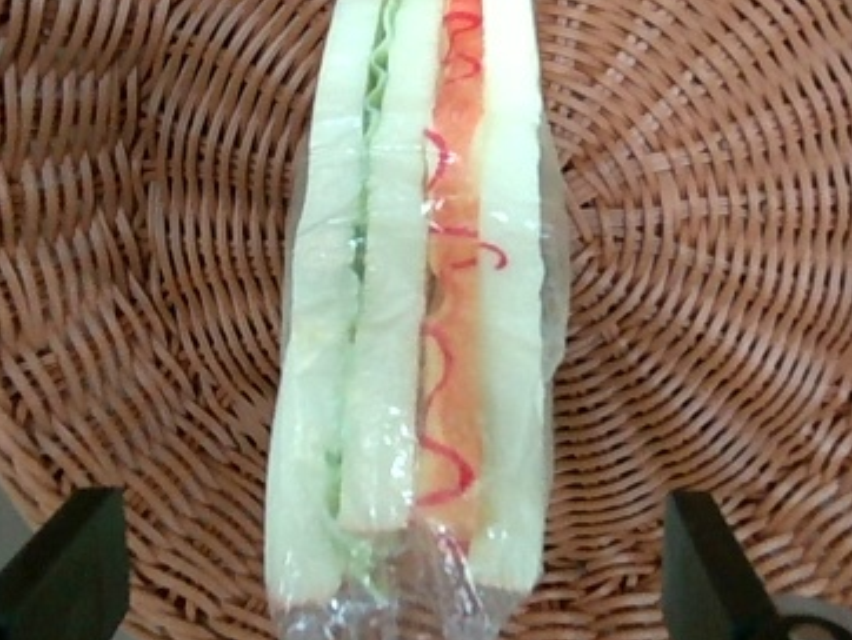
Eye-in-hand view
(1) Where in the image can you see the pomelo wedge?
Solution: not in this picture
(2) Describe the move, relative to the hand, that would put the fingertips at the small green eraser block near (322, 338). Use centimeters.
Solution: small green eraser block not visible
